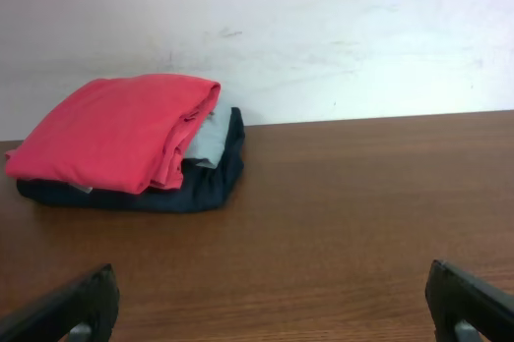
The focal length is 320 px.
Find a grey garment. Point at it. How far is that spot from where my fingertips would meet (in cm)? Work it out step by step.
Where the fingertips would meet: pixel (271, 278), depth ≈ 9.5 cm
Grey garment: pixel (207, 145), depth ≈ 40.0 cm
Forward = object depth - fingertip depth = 40.0 - 9.5 = 30.5 cm
Right of the fingertips ≈ -8.3 cm
Down from the fingertips ≈ -5.9 cm
Straight-line distance = sqrt(forward^2 + right^2 + down^2) = sqrt(30.5^2 + (-8.3)^2 + (-5.9)^2) = 32.2 cm
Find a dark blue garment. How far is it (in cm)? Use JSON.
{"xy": [202, 195], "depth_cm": 38.7}
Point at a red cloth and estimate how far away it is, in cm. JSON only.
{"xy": [108, 142], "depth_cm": 38.0}
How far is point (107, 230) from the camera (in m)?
0.377
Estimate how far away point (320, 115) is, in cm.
62.5
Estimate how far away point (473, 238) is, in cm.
33.6
